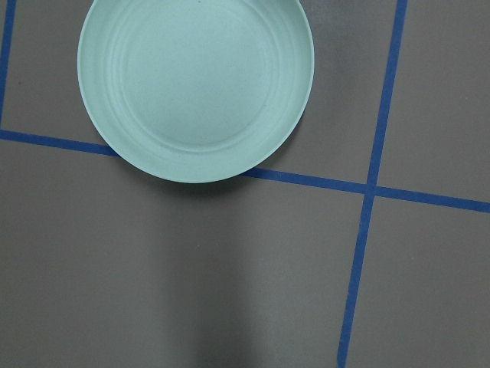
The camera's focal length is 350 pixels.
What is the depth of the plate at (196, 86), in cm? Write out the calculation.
True span ≈ 22.1 cm
Opposite edges: (80, 91), (309, 91)
Span in the image = 309 - 80 = 229 px
Distance = focal length * true span / span in the image = 350 * 22.1 / 229 = 33.8 cm
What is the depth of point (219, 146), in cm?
36.2
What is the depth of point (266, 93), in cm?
36.0
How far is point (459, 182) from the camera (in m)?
0.359
